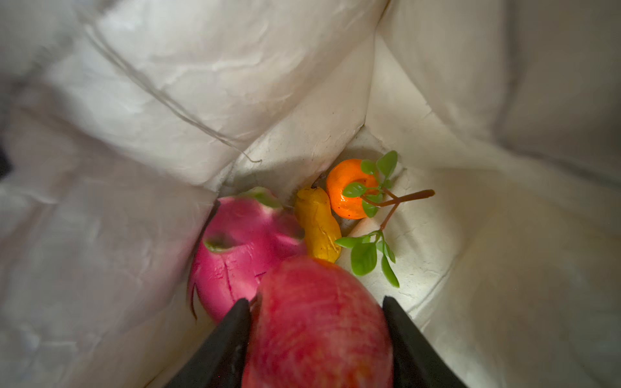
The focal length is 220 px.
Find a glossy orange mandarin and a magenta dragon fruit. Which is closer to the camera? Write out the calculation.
Glossy orange mandarin: at (339, 204), depth: about 22.3 cm
Magenta dragon fruit: at (242, 248), depth: about 14.3 cm
Depths: 14.3 < 22.3
Closer to the camera: magenta dragon fruit
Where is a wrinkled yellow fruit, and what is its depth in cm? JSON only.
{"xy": [317, 228], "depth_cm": 20.9}
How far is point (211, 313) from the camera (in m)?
0.156
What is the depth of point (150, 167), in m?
0.124
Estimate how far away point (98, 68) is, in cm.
6.8
